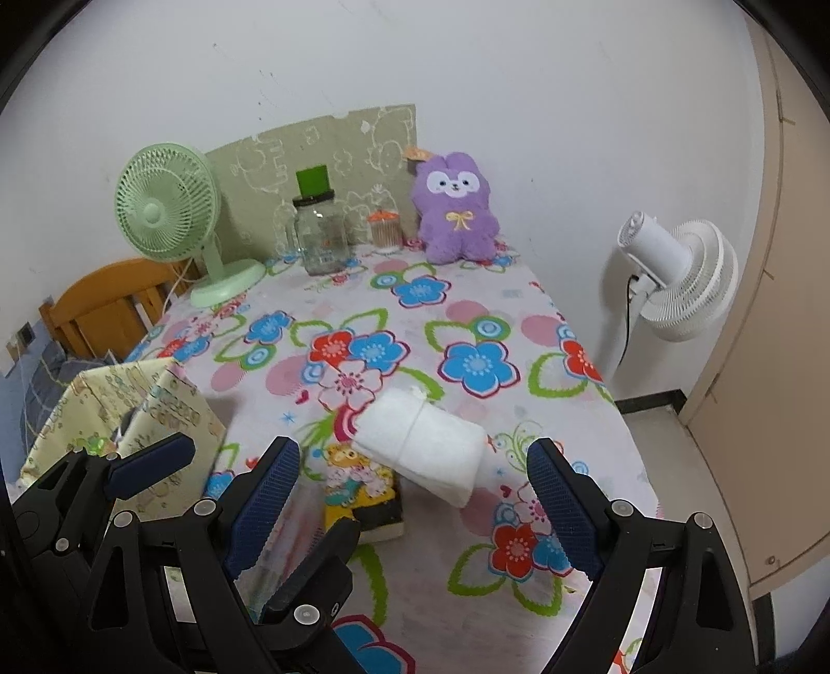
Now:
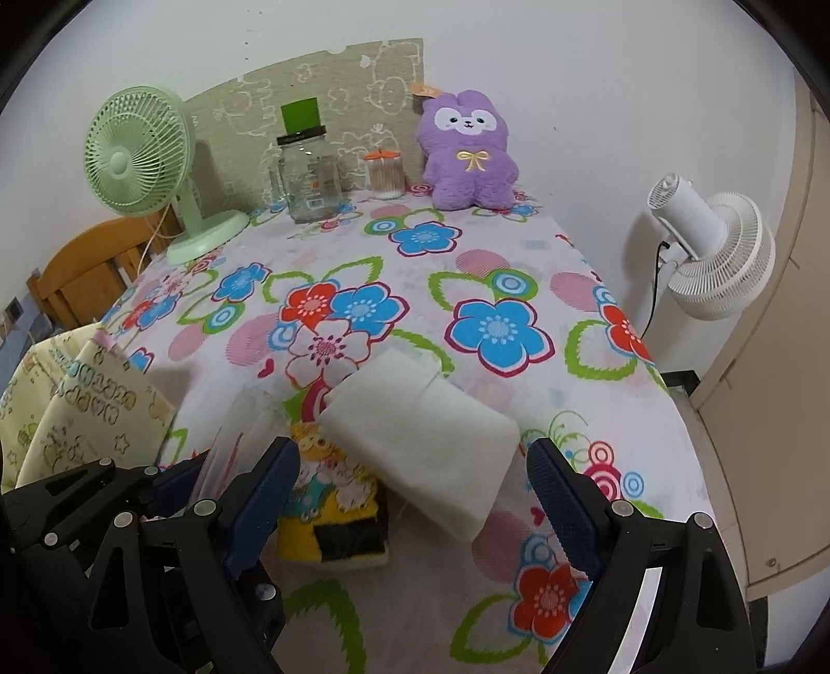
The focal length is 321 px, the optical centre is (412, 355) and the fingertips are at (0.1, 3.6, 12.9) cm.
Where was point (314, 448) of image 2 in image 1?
[346, 458]
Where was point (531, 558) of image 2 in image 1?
[502, 518]
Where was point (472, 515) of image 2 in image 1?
[461, 492]
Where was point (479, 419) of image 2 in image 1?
[461, 430]
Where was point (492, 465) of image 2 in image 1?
[471, 459]
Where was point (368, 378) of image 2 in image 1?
[382, 404]
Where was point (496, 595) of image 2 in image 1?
[478, 545]
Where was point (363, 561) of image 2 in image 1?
[386, 526]
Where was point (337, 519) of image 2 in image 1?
[367, 503]
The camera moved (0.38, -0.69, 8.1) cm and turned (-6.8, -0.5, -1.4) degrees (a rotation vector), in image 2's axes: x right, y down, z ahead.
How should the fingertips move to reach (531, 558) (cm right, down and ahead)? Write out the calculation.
Same point in image 1: (502, 518)
Lens distortion: too large to triangulate
Estimated depth ≈ 12.3 cm
Right of the camera ≈ 5.7 cm
Down from the camera ≈ 9.7 cm
Offset = (right, down, depth) - fingertips = (5.7, 9.7, 12.3) - (0.1, 3.6, 12.9) = (5.6, 6.1, -0.6) cm
Between the fingers? no
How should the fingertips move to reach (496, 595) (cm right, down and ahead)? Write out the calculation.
Same point in image 1: (478, 545)
Lens distortion: too large to triangulate
Estimated depth ≈ 11.3 cm
Right of the camera ≈ 3.9 cm
Down from the camera ≈ 11.1 cm
Offset = (right, down, depth) - fingertips = (3.9, 11.1, 11.3) - (0.1, 3.6, 12.9) = (3.8, 7.5, -1.6) cm
Between the fingers? no
